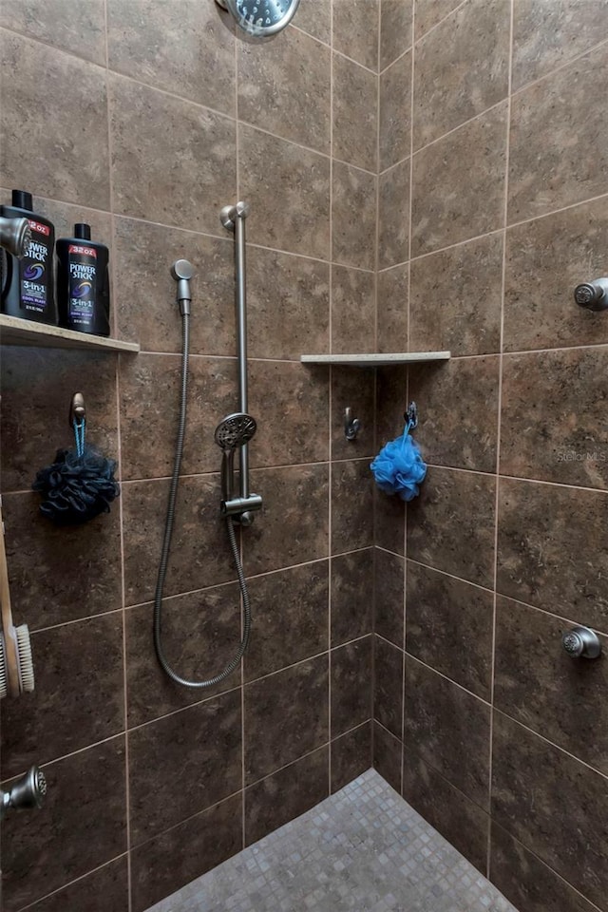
Find the depth of point x=532, y=530. Use metres. Answer in a sentence. Answer: It's roughly 1.30 meters from the lens.
which is deeper the flexible metal shower hose near x=168, y=543 or the black loofah near x=77, y=486
Answer in a sentence. Answer: The flexible metal shower hose, it's more distant.
Is the blue loofah near x=400, y=467 nearer than 2.4 meters to the camera or not? Answer yes or no. Answer: Yes
Could you figure out which of the black bottle with blue label near x=83, y=283 and the upper corner shelf near x=376, y=359 is farther away? Answer in a sentence. Answer: The more distant is the upper corner shelf.
If you stretched a string from the flexible metal shower hose near x=168, y=543 straight to point x=225, y=71, how long would it be (metres)? Answer in a sentence. Answer: My estimate is 1.17 meters.
Depth to point x=313, y=668, please. Use metres. Tell me briefly. Answer: About 1.63 meters.
What is the distance between the camera and point x=225, y=71 (metres)? Answer in a sentence. Answer: Point x=225, y=71 sits about 1.33 meters away.
